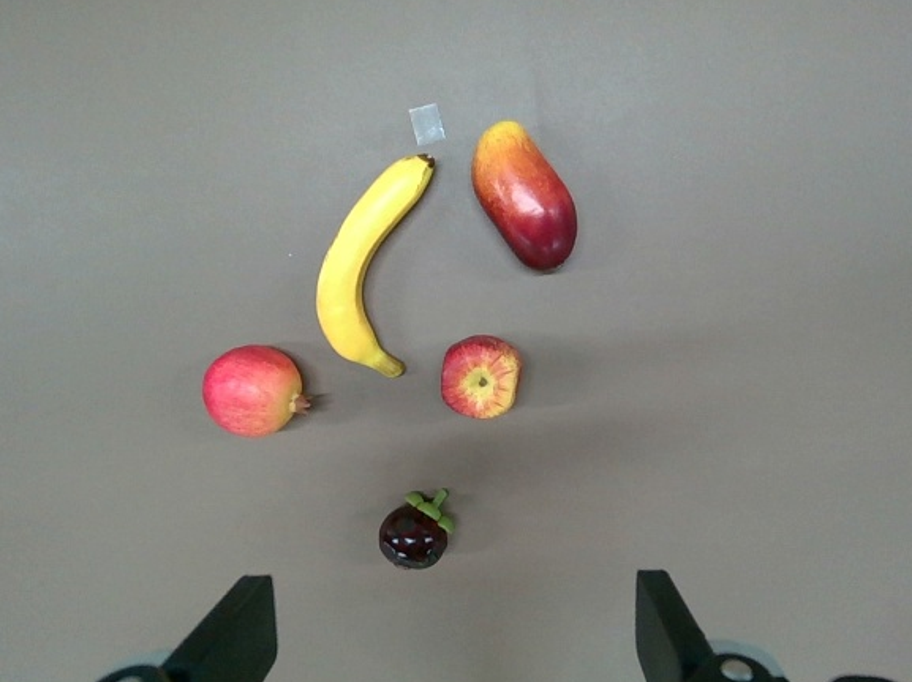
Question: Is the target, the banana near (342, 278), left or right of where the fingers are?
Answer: Left

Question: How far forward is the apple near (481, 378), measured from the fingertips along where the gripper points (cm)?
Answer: 33.1 cm

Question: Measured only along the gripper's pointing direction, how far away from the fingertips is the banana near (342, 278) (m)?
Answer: 0.343 m

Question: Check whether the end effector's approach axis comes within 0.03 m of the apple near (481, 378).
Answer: Yes

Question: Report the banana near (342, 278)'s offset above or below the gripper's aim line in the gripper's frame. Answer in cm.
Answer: Up by 9.5 cm

